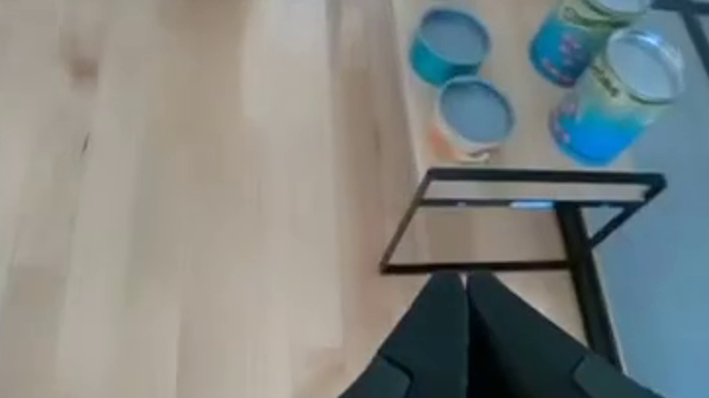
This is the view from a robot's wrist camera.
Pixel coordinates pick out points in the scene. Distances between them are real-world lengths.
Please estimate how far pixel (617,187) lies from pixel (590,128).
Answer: About 5.6 centimetres
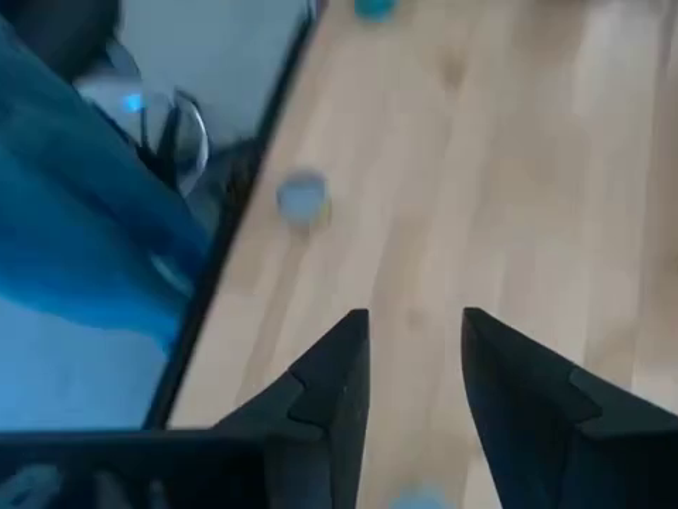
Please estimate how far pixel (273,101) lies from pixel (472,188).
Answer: About 31.1 centimetres
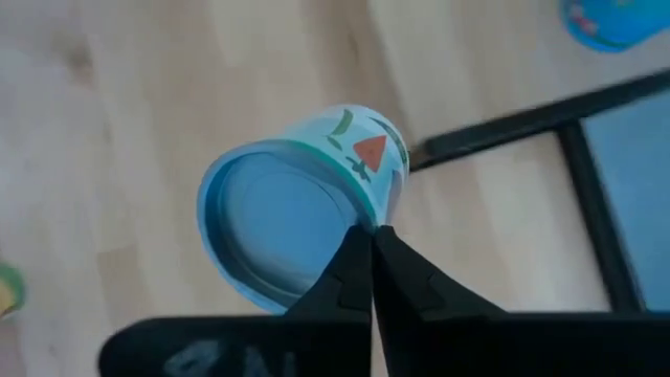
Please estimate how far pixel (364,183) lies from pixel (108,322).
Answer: About 38.2 centimetres
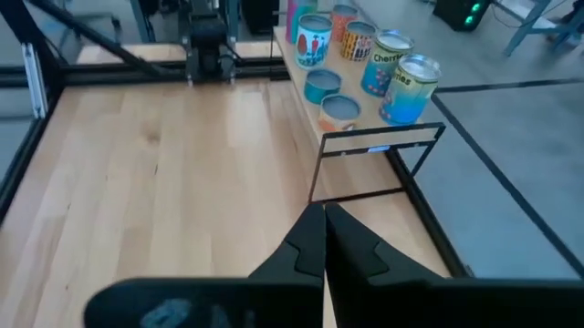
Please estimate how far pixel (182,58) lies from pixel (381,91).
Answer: About 56.9 centimetres
